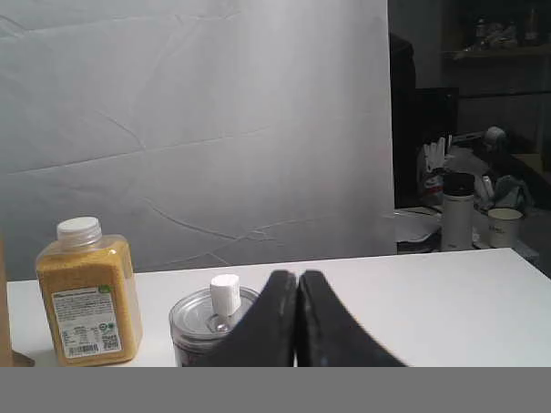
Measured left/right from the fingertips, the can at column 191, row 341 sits 7.1 cm left.
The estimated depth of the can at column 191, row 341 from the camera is 32.4 cm.
